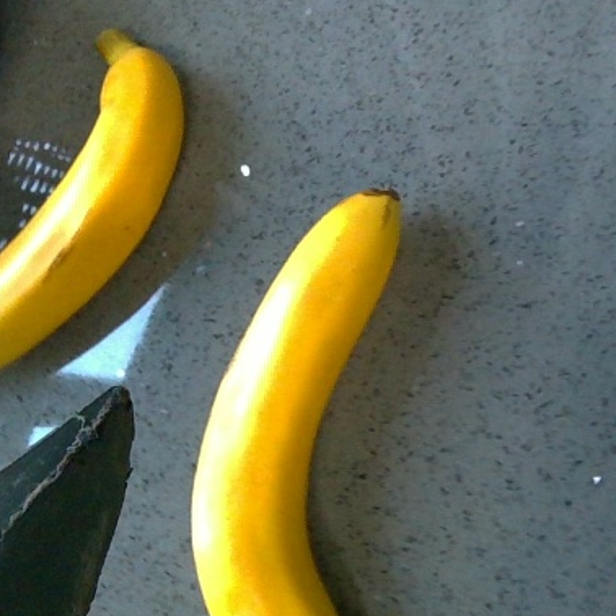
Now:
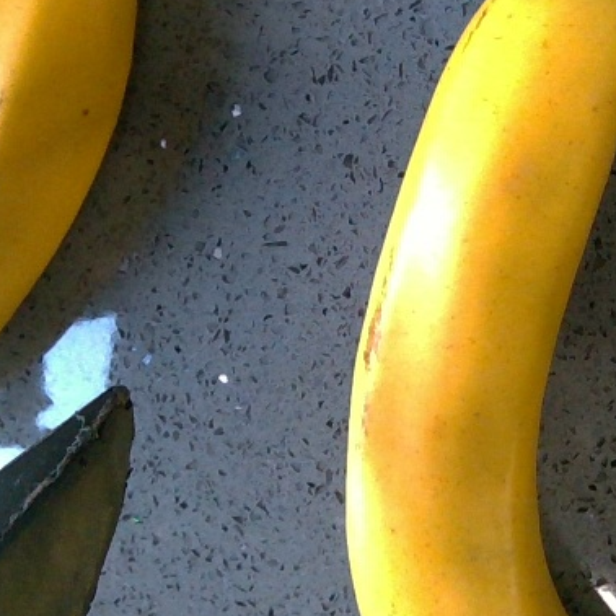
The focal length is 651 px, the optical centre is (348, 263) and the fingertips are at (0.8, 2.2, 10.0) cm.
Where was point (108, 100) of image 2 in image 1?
[141, 224]
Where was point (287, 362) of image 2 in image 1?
[198, 388]
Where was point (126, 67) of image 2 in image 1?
[155, 210]
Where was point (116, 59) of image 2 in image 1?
[152, 204]
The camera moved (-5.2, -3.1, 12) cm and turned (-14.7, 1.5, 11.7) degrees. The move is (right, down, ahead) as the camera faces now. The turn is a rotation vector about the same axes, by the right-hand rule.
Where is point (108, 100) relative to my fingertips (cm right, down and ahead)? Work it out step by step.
In image 1: (141, 224)
Lens distortion: small, but there's too little parallax to triangulate reliably
Depth by eye ≈ 15.8 cm
Right of the camera = (x - centre x) × depth / focal length = (108 - 348) × 15.8 / 651 = -5.8 cm
Down from the camera = (y - centre y) × depth / focal length = (100 - 263) × 15.8 / 651 = -4.0 cm
Offset = (right, down, depth) - fingertips = (-5.8, -4.0, 15.8) - (0.8, 2.2, 10.0) = (-6.6, -6.2, 5.8) cm
Would the fingertips close on that exact spot? no
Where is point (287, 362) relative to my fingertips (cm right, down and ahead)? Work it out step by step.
In image 1: (198, 388)
Lens distortion: small
Without the rotation = (198, 388) rotated by (14.7, -1.5, -11.7) degrees = (195, 250)
Shift in y = 250 - 362 = -112 px
Pixels from centre = 250 - 263 = -13 px
Depth = (focal length × move down - pixels from centre × move ahead) / shift = (651 × (-3.1) - (-13) × 12) / (-112) = (-2018.1 - (-156)) / (-112) = -1862.1 / (-112) = 16.6 cm
Right of the camera = (x - centre x) × depth / focal length = (287 - 348) × 16.6 / 651 = -1.6 cm
Down from the camera = (y - centre y) × depth / focal length = (362 - 263) × 16.6 / 651 = 2.5 cm
Offset = (right, down, depth) - fingertips = (-1.6, 2.5, 16.6) - (0.8, 2.2, 10.0) = (-2.4, 0.3, 6.6) cm
Would the fingertips close on that exact spot? no
